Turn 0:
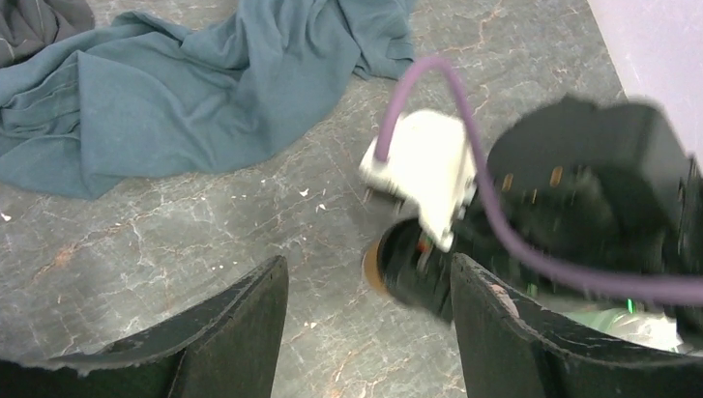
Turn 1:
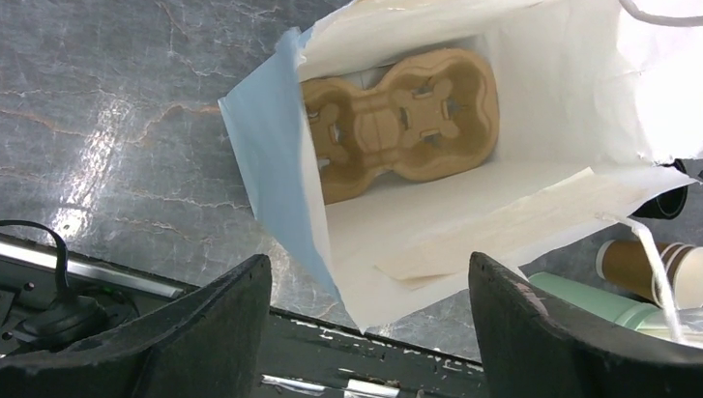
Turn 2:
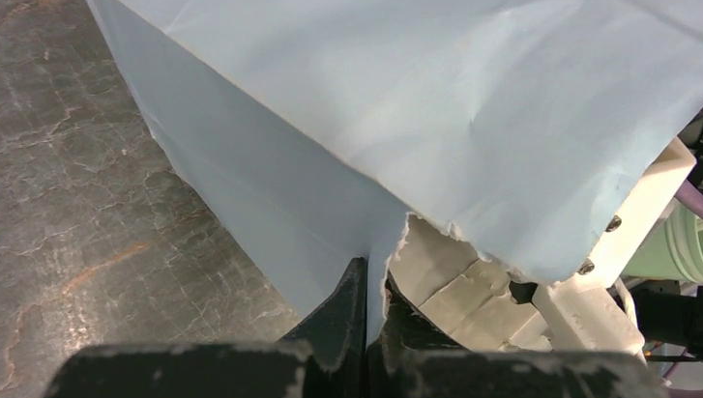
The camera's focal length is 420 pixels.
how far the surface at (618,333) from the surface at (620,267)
The segment joining the surface at (618,333) and the surface at (620,267) has a length of 0.8 in.
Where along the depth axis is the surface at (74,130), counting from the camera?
Seen from the camera, the surface at (74,130) lies at a depth of 10.9 in.
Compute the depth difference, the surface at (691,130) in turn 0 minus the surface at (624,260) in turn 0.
The additional distance from the camera to the surface at (691,130) in turn 0, beyond the surface at (624,260) in turn 0, is 18.7 in.
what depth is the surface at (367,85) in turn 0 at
The camera is separated from the surface at (367,85) in turn 0 by 21.1 in.
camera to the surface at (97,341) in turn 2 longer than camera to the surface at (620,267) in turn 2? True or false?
True.
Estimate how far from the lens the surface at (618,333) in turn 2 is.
The distance from the camera to the surface at (618,333) in turn 2 is 4.9 in.
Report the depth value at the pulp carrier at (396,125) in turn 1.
The pulp carrier at (396,125) in turn 1 appears at a camera distance of 14.2 in.
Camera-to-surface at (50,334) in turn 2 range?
Seen from the camera, the surface at (50,334) in turn 2 lies at a depth of 10.4 in.
